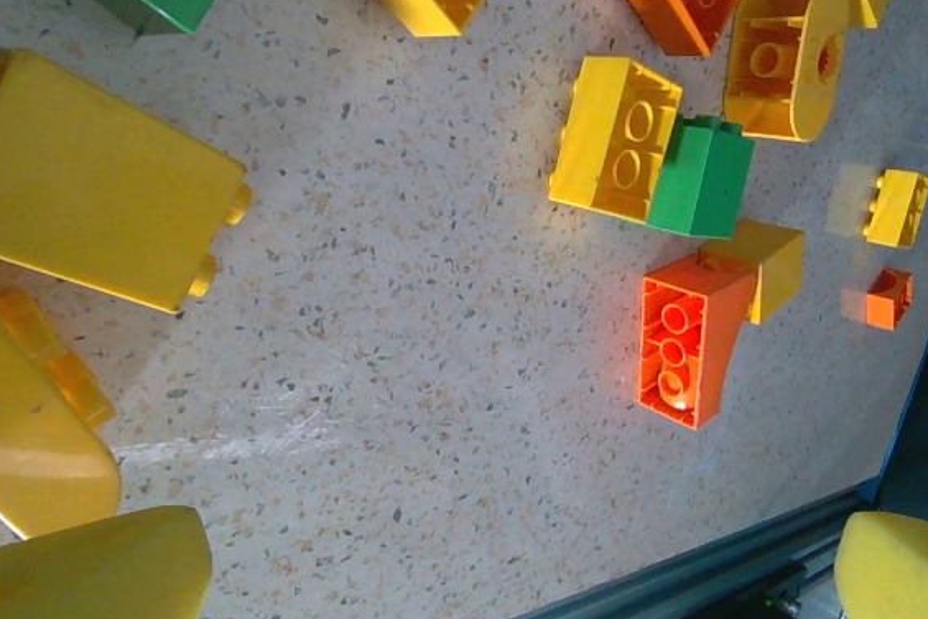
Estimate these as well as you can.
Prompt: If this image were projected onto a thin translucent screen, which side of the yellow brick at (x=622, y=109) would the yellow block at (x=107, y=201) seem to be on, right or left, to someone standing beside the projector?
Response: left

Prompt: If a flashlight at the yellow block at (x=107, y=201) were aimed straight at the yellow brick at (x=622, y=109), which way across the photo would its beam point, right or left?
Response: right

